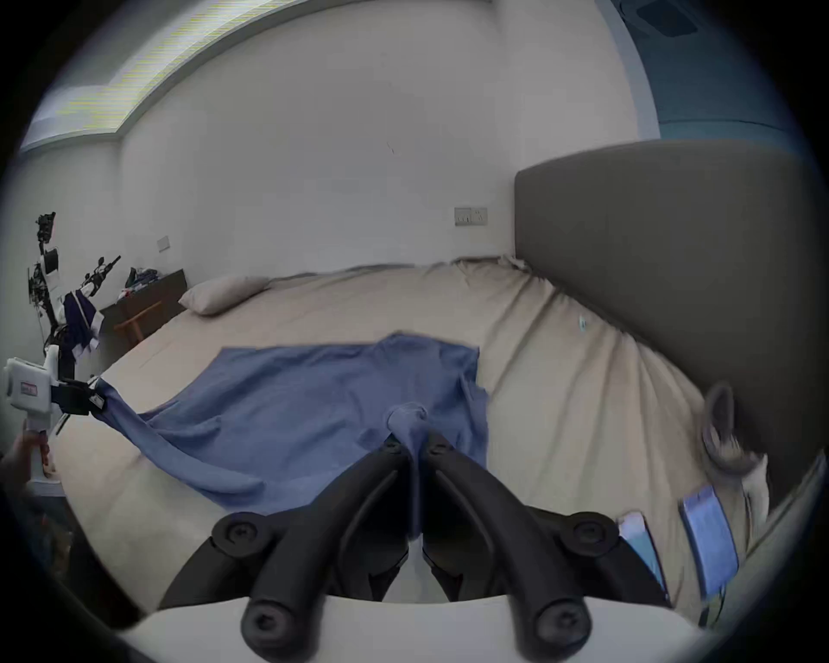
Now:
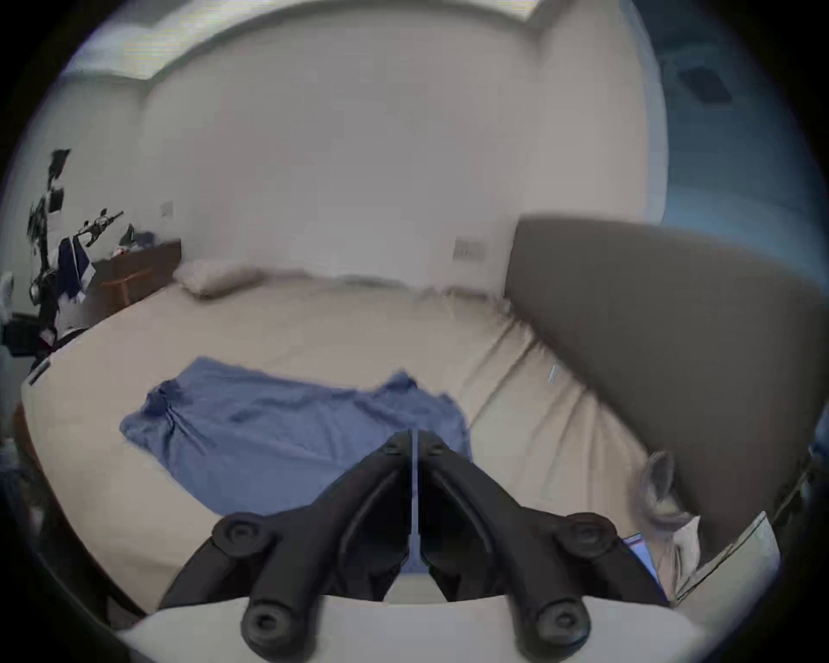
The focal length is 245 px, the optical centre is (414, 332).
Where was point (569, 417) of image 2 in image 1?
[608, 361]
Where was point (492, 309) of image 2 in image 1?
[505, 269]
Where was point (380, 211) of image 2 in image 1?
[371, 194]
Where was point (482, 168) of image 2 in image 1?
[464, 130]
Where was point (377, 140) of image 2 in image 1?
[352, 126]
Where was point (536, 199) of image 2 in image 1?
[527, 150]
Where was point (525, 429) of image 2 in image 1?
[562, 380]
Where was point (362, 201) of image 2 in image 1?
[351, 188]
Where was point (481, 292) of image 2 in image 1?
[492, 255]
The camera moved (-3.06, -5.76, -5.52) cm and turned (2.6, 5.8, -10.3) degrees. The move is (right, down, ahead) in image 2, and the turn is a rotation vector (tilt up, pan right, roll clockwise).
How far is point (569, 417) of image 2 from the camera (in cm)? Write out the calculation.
In image 1: (608, 361)
Lens distortion: too large to triangulate
Depth: about 50.3 cm
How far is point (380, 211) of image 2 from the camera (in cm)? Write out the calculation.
In image 1: (371, 194)
Lens distortion: too large to triangulate
Depth: about 121.4 cm
